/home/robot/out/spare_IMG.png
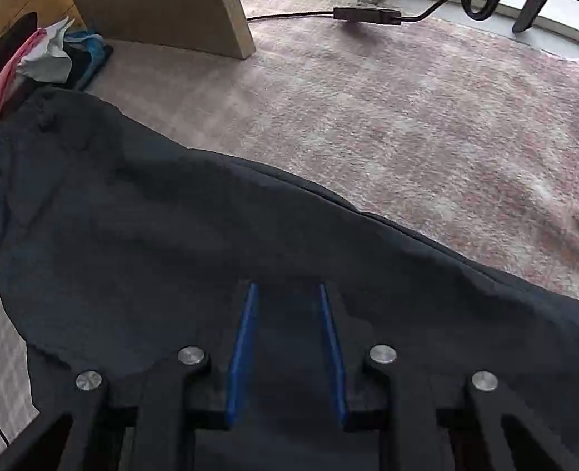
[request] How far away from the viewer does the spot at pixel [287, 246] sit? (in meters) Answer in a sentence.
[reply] From where the picture was taken, the spot at pixel [287, 246] is about 0.177 m away.
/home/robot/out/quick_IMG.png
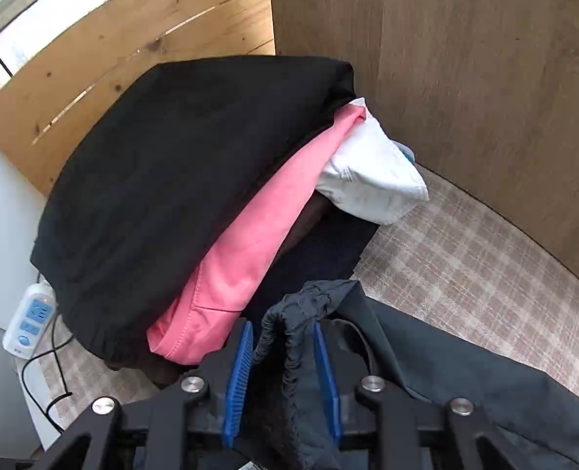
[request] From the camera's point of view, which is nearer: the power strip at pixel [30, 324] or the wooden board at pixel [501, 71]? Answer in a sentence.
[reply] Of the power strip at pixel [30, 324] and the wooden board at pixel [501, 71], the one in front from the camera's view is the wooden board.
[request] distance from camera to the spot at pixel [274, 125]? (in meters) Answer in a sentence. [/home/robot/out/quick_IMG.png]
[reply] The spot at pixel [274, 125] sits 0.157 m from the camera.
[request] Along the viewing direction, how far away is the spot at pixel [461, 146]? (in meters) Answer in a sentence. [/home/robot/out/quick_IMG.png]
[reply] The estimated depth of the spot at pixel [461, 146] from the camera is 0.281 m.
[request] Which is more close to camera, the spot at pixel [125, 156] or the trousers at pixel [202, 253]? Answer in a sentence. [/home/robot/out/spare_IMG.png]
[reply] Between the spot at pixel [125, 156] and the trousers at pixel [202, 253], the lens is nearest to the trousers at pixel [202, 253].
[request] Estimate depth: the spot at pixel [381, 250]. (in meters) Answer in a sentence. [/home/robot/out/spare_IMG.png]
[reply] Seen from the camera, the spot at pixel [381, 250] lies at a depth of 0.156 m.
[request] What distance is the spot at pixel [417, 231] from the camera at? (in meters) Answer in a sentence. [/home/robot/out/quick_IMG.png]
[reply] The spot at pixel [417, 231] is at a depth of 0.266 m.
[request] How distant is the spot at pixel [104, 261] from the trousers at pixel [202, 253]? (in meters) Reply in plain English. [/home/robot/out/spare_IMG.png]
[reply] Straight-line distance, the trousers at pixel [202, 253] to the spot at pixel [104, 261]: 0.101 m.
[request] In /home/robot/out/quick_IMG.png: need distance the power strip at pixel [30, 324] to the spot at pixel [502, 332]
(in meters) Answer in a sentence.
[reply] Taking depth into account, the power strip at pixel [30, 324] and the spot at pixel [502, 332] are 0.544 m apart.
